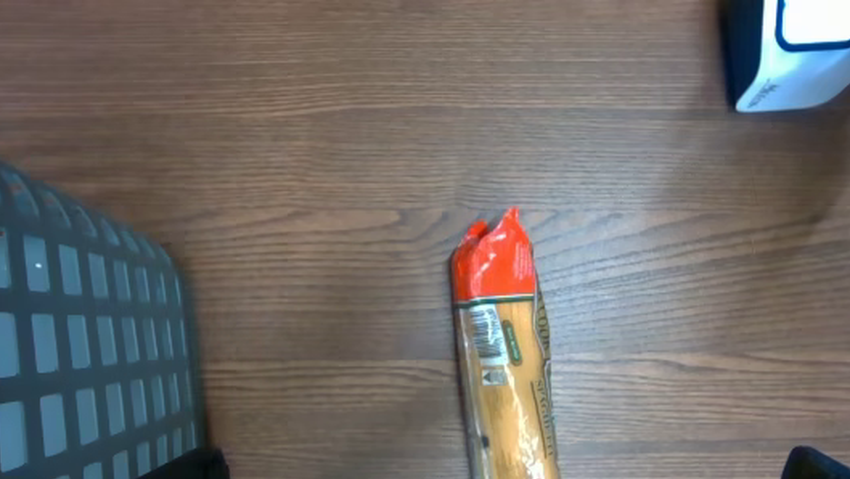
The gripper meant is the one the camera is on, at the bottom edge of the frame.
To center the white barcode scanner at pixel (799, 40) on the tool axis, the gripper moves 23.0 centimetres to the right and 7.0 centimetres up.
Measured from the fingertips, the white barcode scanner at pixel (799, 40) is 44.0 centimetres away.
